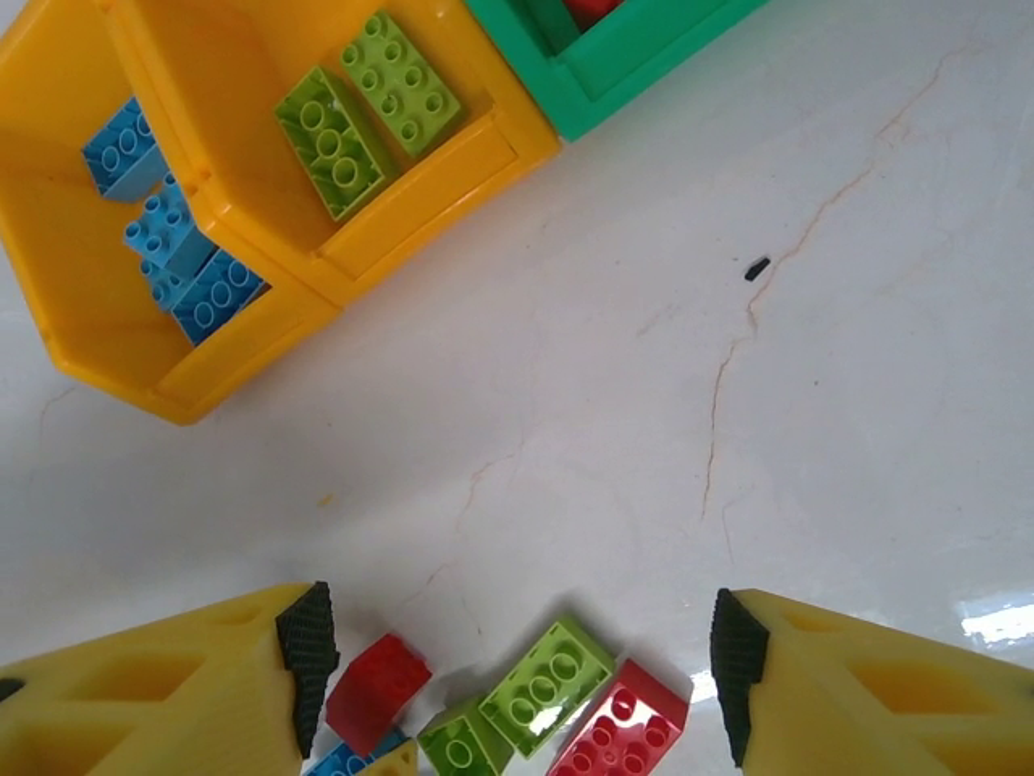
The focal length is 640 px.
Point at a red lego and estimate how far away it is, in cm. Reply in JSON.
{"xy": [382, 679], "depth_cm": 29.6}
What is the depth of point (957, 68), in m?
0.213
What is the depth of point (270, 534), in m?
0.351
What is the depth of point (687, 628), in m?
0.266
